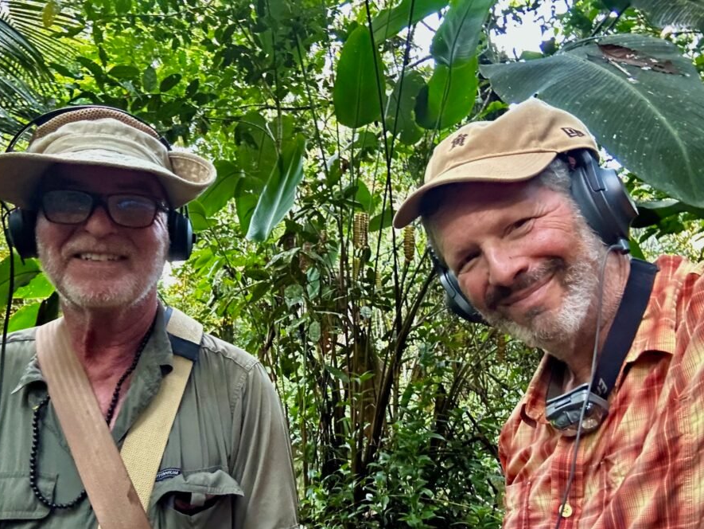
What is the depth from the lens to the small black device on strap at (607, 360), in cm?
101.8
